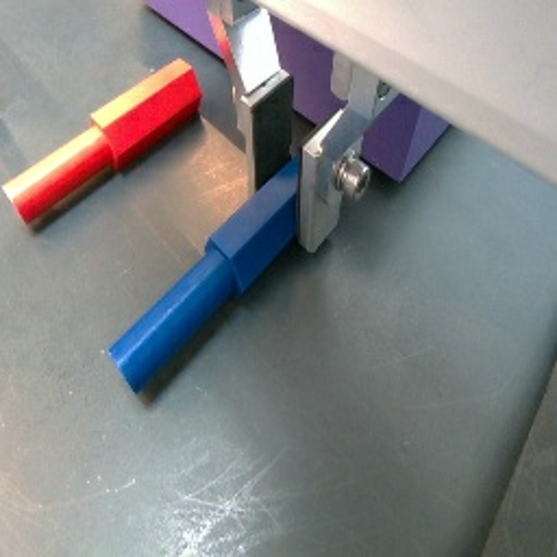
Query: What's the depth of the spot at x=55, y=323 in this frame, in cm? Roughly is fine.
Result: The depth of the spot at x=55, y=323 is 13 cm.
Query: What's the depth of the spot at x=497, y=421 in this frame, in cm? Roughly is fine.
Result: The depth of the spot at x=497, y=421 is 12 cm.
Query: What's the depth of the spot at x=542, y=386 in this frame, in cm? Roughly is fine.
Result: The depth of the spot at x=542, y=386 is 12 cm.
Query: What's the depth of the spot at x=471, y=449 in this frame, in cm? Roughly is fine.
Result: The depth of the spot at x=471, y=449 is 11 cm.
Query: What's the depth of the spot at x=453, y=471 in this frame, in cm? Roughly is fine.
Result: The depth of the spot at x=453, y=471 is 11 cm.
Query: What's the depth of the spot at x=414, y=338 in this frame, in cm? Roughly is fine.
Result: The depth of the spot at x=414, y=338 is 13 cm.
